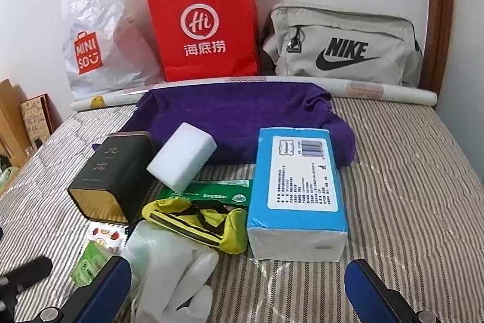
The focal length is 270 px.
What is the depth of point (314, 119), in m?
0.392
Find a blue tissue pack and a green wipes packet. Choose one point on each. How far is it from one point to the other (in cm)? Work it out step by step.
Blue tissue pack: pixel (298, 217), depth ≈ 22.3 cm
Green wipes packet: pixel (95, 256), depth ≈ 23.6 cm
Difference in the image plane ≈ 20.3 cm
Depth difference = 23.6 - 22.3 = 1.3 cm
Straight-line distance = sqrt(difference in the image plane^2 + depth difference^2) = sqrt(20.3^2 + 1.3^2) = 20.3 cm
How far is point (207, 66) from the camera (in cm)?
56.7
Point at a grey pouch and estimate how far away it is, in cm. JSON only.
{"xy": [314, 41], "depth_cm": 47.4}
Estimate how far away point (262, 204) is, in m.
0.239
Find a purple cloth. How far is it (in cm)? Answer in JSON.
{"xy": [231, 112], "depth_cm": 47.3}
